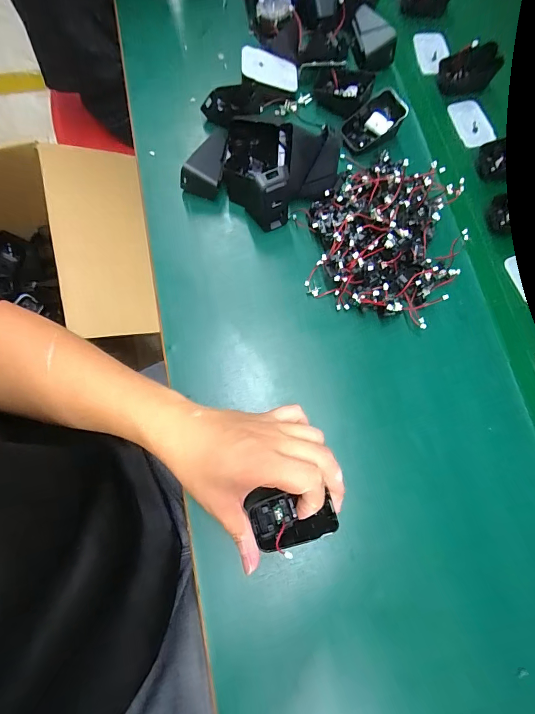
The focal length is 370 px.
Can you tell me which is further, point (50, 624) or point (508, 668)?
point (508, 668)

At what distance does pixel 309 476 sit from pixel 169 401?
5.40 inches

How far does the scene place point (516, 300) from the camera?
1.347 ft

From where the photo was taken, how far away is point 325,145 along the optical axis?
0.375 metres

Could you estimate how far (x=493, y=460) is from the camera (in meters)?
0.360

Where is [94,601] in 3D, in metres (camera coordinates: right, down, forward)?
(-0.133, 0.187, 0.282)

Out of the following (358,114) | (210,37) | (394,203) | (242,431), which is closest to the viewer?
(242,431)

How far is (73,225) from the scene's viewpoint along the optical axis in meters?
0.669

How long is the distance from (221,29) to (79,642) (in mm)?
677

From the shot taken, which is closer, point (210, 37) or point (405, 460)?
point (405, 460)

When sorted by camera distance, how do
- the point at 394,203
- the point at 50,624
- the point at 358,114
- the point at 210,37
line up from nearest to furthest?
the point at 50,624, the point at 394,203, the point at 358,114, the point at 210,37

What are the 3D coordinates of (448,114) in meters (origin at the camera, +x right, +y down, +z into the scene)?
(0.231, -0.309, 0.470)

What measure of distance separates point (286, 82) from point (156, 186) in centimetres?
20.5

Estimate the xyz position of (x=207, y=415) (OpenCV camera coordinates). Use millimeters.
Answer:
(-52, 51, 319)

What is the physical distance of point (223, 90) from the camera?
448 mm

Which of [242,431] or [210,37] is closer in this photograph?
[242,431]

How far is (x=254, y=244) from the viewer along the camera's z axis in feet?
1.377

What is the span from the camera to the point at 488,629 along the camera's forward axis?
0.329 meters

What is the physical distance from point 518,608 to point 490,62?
598 millimetres

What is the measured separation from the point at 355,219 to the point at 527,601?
38.8 cm

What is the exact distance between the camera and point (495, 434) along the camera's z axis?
362mm

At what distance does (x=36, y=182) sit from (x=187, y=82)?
346 millimetres

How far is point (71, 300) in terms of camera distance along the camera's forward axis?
739mm
